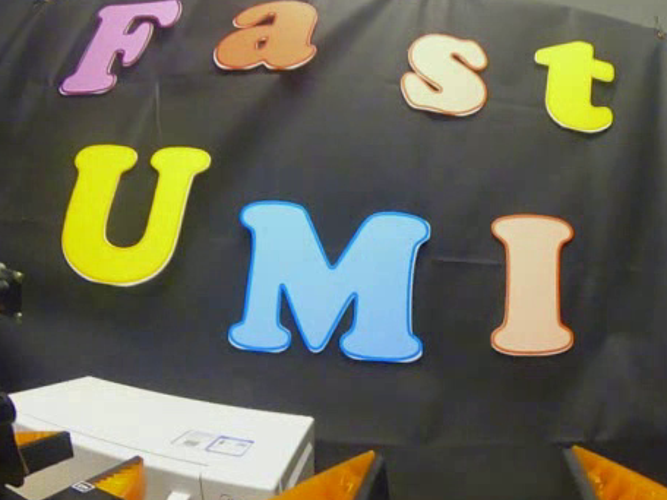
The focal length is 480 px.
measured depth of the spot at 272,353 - 81.0 cm
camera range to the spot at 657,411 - 67.6 cm
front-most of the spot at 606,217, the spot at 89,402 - the spot at 89,402
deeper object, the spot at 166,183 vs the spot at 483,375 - the spot at 166,183
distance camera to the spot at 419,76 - 91.5 cm
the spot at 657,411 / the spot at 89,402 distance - 98.6 cm
